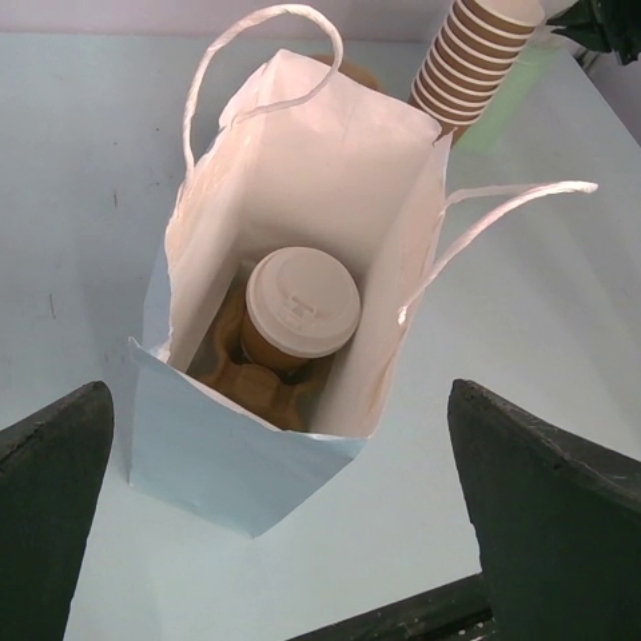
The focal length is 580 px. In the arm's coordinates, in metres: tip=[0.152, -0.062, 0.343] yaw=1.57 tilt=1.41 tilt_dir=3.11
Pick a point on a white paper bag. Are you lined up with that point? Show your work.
White paper bag: pixel (317, 176)
Where the gripper would land if lowered vertically: (186, 565)
Error right in the image ≈ 0.059 m
Error up in the image ≈ 0.236 m
Image right, in the arm's axes = (cos(yaw), sin(yaw)) = (cos(1.57), sin(1.57)) = (0.001, 1.000)
Image up, in the arm's axes = (-sin(yaw), cos(yaw)) = (-1.000, 0.001)
Move = error right × image right + error up × image up = 0.059 × (0.001, 1.000) + 0.236 × (-1.000, 0.001) = (-0.236, 0.059) m
Goal = tip + move = (0.152, -0.062) + (-0.236, 0.059) = (-0.084, -0.003) m
Length of the move = √((-0.236)² + 0.059²) = 0.243 m
Lined up (within 0.02 m)? 0.243 ≥ 0.02, so no
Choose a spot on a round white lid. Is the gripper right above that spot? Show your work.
Round white lid: pixel (305, 301)
Where the gripper would land if lowered vertically: (186, 565)
Error right in the image ≈ 0.065 m
Error up in the image ≈ 0.170 m
Image right, in the arm's axes = (cos(yaw), sin(yaw)) = (cos(1.57), sin(1.57)) = (0.001, 1.000)
Image up, in the arm's axes = (-sin(yaw), cos(yaw)) = (-1.000, 0.001)
Move = error right × image right + error up × image up = 0.065 × (0.001, 1.000) + 0.170 × (-1.000, 0.001) = (-0.170, 0.065) m
Goal = tip + move = (0.152, -0.062) + (-0.170, 0.065) = (-0.018, 0.003) m
Length of the move = √((-0.170)² + 0.065²) = 0.182 m
Lined up (within 0.02 m)? 0.182 ≥ 0.02, so no
